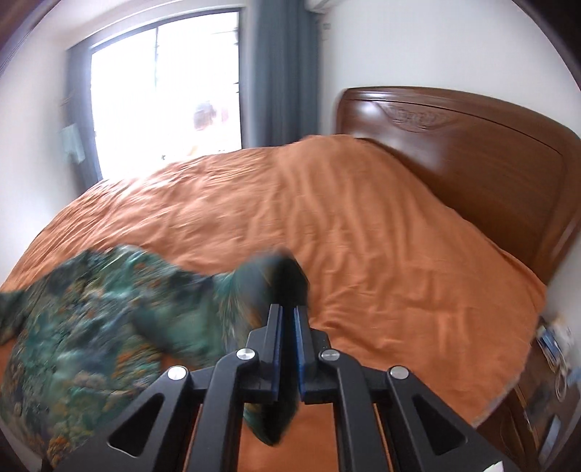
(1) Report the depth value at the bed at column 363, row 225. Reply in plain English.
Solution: The distance between the lens and the bed at column 363, row 225 is 565 mm.
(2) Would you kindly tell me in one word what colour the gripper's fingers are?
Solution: Black
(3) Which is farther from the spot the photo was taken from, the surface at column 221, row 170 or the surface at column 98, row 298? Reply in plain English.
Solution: Between the surface at column 98, row 298 and the surface at column 221, row 170, the one that lies farther from the camera is the surface at column 221, row 170.
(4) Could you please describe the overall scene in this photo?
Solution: The photo shows a bedroom with a large bed covered by an orange-brown sheet, with a rumpled dark green cloth lying on it. A wooden headboard stands at the right, and a bright window with curtains is in the background. Black gripper fingers reach in from the bottom of the view.
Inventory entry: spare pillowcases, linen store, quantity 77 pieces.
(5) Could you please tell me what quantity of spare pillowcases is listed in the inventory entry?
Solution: The entry lists 77 pieces.
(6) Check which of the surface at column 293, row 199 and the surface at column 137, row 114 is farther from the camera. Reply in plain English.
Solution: Of the surface at column 293, row 199 and the surface at column 137, row 114, the more remote from the camera is the surface at column 137, row 114.
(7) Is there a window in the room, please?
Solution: Yes, there is.
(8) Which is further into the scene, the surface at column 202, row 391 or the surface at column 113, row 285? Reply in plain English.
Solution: Looking at the surface at column 202, row 391 and the surface at column 113, row 285, the one further back is the surface at column 113, row 285.
